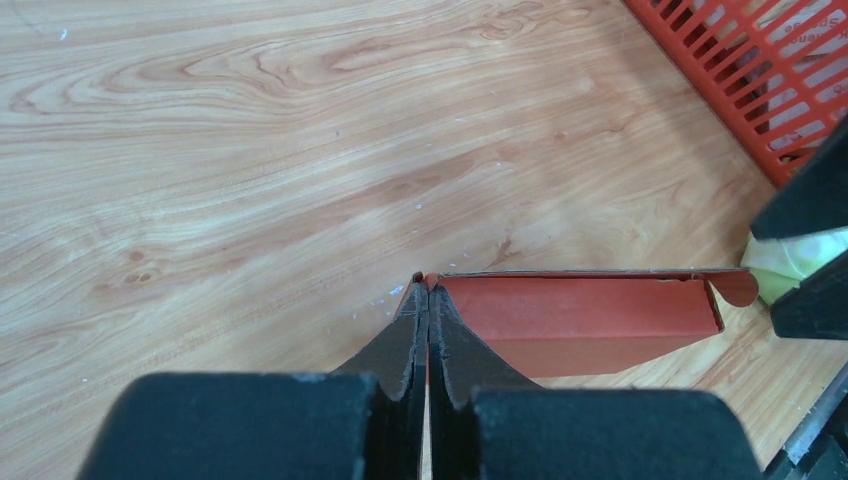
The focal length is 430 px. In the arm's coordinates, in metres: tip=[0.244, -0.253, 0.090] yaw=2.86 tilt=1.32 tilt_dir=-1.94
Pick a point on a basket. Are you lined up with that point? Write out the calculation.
Basket: pixel (758, 50)
Going straight down, the gripper lands at: (377, 340)
Offset right in the image ~ 0.289 m
Offset up in the image ~ 0.242 m
Image right, in the arm's axes = (cos(yaw), sin(yaw)) = (cos(2.86), sin(2.86)) = (-0.961, 0.278)
Image up, in the arm's axes = (-sin(yaw), cos(yaw)) = (-0.278, -0.961)
Move = offset right * image right + offset up * image up = 0.289 * (-0.961, 0.278) + 0.242 * (-0.278, -0.961) = (-0.345, -0.152) m
Target = tip + move = (0.244, -0.253) + (-0.345, -0.152) = (-0.101, -0.405) m
Length of the move = sqrt((-0.345)**2 + (-0.152)**2) = 0.377 m
Lined up (within 0.02 m)? 0.377 >= 0.02, so no
